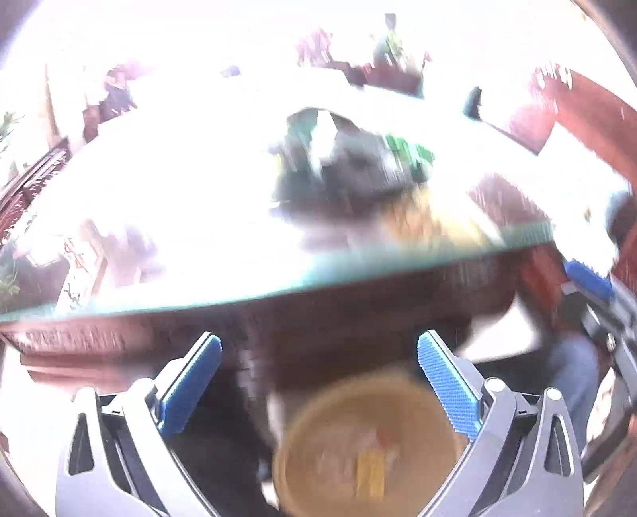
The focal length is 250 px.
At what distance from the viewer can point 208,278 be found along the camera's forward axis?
14.5 centimetres

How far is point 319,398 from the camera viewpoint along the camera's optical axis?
310mm

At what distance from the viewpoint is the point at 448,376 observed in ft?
0.271

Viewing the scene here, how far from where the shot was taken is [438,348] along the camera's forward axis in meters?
0.097

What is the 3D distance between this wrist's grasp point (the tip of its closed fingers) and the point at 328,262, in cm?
4.8

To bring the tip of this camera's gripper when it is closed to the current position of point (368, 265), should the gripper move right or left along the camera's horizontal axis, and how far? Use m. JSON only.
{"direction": "right", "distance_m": 0.033}

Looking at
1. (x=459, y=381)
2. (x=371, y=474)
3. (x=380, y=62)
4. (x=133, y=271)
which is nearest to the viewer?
(x=459, y=381)

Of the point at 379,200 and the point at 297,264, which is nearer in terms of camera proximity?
the point at 297,264

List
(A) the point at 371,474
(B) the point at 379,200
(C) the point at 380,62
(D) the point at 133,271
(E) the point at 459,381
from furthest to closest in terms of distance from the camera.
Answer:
(C) the point at 380,62, (A) the point at 371,474, (B) the point at 379,200, (D) the point at 133,271, (E) the point at 459,381

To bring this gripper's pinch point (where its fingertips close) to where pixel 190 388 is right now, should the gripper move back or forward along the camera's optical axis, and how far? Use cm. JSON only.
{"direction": "back", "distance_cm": 5.2}

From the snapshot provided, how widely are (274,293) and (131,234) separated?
0.149 m

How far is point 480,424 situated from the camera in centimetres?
5.4

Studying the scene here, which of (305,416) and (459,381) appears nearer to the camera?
(459,381)

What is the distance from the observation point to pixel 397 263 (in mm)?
165

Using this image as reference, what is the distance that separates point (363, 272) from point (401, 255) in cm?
3.5

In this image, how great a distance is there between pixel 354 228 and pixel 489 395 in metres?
0.150

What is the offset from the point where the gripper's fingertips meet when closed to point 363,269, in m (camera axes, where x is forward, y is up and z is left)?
(0.029, 0.032, -0.029)

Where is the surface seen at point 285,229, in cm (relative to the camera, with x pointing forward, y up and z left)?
(18.1, 2.7, 2.5)

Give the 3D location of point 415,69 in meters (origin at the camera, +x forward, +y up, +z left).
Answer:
(1.531, 1.747, -0.848)

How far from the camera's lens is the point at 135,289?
133 mm

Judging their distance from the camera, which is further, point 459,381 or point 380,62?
point 380,62

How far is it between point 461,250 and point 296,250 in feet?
0.443

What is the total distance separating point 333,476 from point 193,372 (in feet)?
1.213

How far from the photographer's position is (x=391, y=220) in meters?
0.198

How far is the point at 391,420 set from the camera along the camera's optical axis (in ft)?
1.141

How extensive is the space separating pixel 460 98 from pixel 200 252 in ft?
5.724

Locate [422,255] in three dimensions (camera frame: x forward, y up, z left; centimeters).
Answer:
(17.3, 0.7, -7.7)
